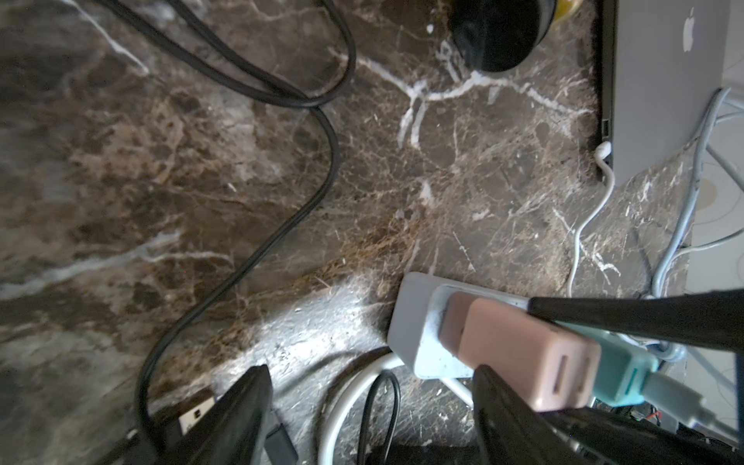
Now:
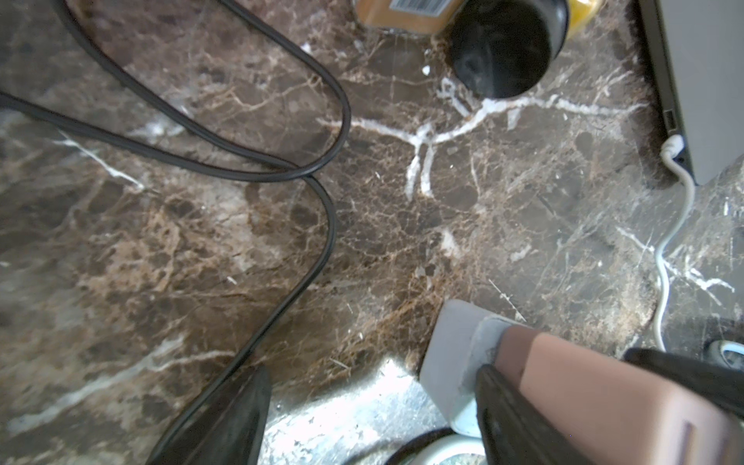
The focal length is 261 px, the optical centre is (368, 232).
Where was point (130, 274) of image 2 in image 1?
[129, 159]
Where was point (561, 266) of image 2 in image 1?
[508, 232]
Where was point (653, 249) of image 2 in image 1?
[574, 232]
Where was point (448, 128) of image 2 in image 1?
[440, 89]
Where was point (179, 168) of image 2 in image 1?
[187, 63]
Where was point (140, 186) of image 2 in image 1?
[145, 70]
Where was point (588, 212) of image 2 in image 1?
[535, 191]
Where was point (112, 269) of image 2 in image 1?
[110, 151]
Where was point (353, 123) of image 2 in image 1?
[360, 61]
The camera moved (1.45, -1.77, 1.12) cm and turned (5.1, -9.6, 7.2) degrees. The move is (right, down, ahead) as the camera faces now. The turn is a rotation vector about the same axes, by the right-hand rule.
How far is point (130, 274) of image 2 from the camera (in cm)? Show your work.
Same point in image 1: (129, 159)
Lens distortion: small
Corrected for the turn = (129, 159) rotated by (-5.1, 9.6, -7.2) degrees = (197, 214)
Disparity in x = 197 - 130 = 67 px
Pixels from centre = 197 - 368 = -171 px
Depth = (focal length × move right - pixels from centre × move ahead) / disparity = (261 × 1.45 - (-171) × 1.12) / 67 = (378.45 - (-191.52)) / 67 = 569.97 / 67 = 8.5 cm
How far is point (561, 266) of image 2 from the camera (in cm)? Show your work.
Same point in image 1: (508, 232)
Lens distortion: small
Corrected for the turn = (508, 232) rotated by (-5.1, 9.6, -7.2) degrees = (571, 234)
Disparity in y = 234 - 266 = -32 px
Pixels from centre = 234 - 232 = 2 px
Depth = (focal length × move down - pixels from centre × move ahead) / disparity = (261 × (-1.77) - 2 × 1.12) / (-32) = (-461.97 - 2.24) / (-32) = -464.21 / (-32) = 14.5 cm
